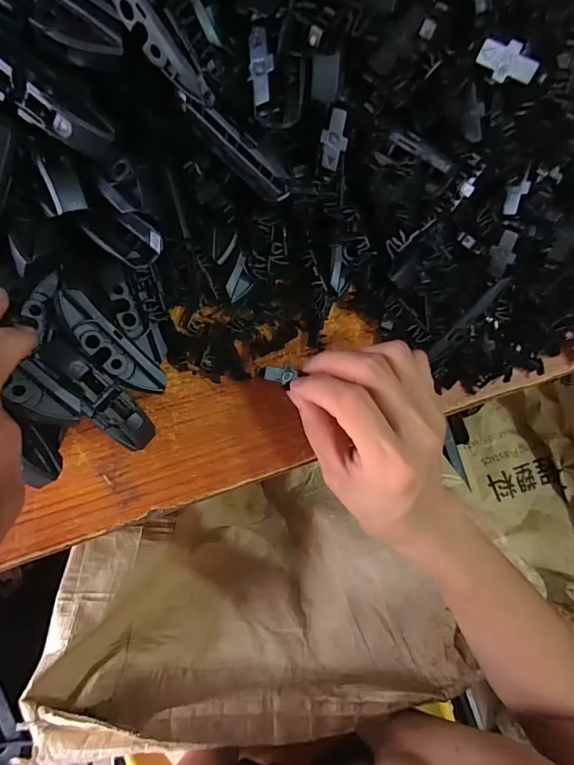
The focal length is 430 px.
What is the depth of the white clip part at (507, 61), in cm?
18.7
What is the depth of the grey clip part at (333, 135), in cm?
20.4
